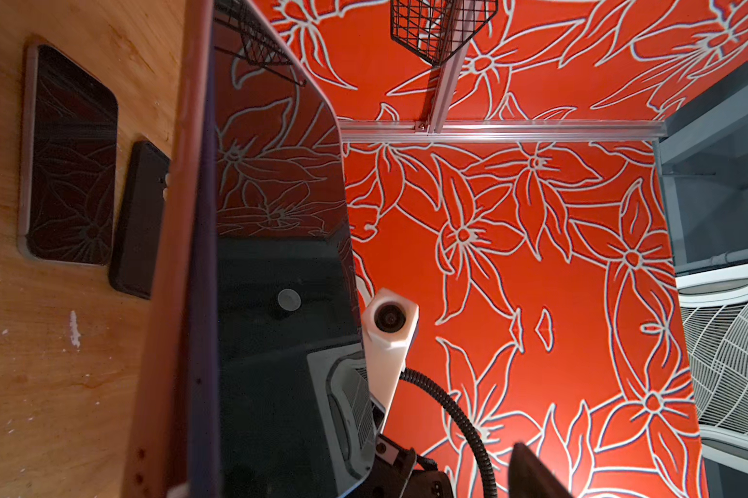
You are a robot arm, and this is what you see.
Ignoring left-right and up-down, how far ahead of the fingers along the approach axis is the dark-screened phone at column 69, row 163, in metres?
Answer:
0.203 metres
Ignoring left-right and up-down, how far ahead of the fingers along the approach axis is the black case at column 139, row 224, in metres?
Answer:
0.258 metres
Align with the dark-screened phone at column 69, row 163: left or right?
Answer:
left
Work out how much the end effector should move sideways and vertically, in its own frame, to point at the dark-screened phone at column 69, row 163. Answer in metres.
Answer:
left 0.237 metres, then up 0.048 metres
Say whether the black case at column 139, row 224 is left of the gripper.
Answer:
yes
